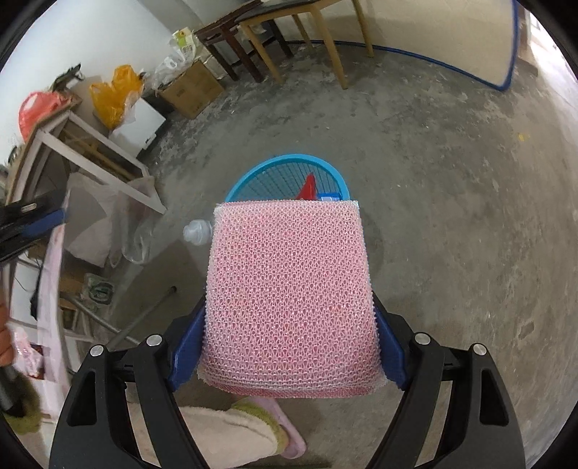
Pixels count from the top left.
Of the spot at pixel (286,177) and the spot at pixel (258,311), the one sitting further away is the spot at pixel (286,177).
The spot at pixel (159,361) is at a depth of 6.2 cm.
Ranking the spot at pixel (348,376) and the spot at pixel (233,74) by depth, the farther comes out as the spot at pixel (233,74).
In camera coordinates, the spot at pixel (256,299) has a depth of 9.4 cm.
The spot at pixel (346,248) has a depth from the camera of 10.3 cm.
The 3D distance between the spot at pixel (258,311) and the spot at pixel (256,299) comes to 0.6 cm.
